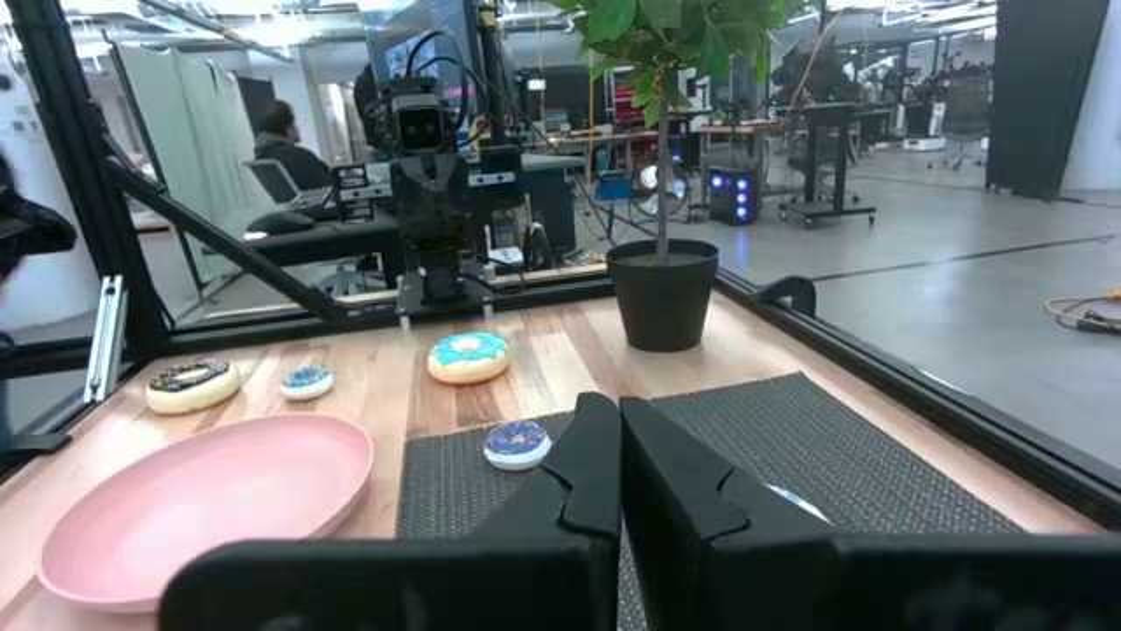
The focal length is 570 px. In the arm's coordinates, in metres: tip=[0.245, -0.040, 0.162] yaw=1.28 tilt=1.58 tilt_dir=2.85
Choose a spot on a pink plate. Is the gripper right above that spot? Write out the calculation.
Pink plate: at (263, 479)
Spot straight below the gripper: below the image
Offset right in the image ≈ -0.236 m
Offset up in the image ≈ 0.259 m
Image right, in the arm's axes = (cos(yaw), sin(yaw)) = (cos(1.28), sin(1.28)) = (0.287, 0.958)
Image up, in the arm's axes = (-sin(yaw), cos(yaw)) = (-0.958, 0.287)
Move = offset right × image right + offset up × image up = -0.236 × (0.287, 0.958) + 0.259 × (-0.958, 0.287) = (-0.316, -0.152) m
Goal = tip + move = (0.245, -0.040) + (-0.316, -0.152) = (-0.071, -0.192) m
Length of the move = √((-0.316)² + (-0.152)²) = 0.351 m
Lined up (within 0.02 m)? 0.351 ≥ 0.02, so no
